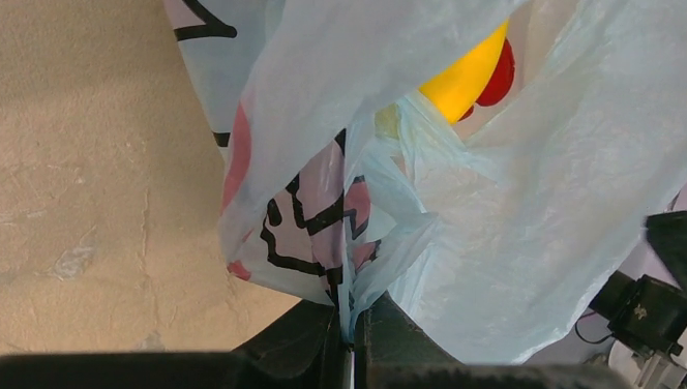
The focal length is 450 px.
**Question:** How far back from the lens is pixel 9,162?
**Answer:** Roughly 18.0 cm.

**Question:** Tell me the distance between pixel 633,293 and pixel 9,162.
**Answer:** Roughly 59.6 cm.

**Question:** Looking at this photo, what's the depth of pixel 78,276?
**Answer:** Roughly 21.4 cm.

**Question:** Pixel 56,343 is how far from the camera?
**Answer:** Roughly 22.2 cm.

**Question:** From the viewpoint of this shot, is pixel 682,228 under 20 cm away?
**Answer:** Yes.

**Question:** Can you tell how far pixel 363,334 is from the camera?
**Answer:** Roughly 8.4 cm.

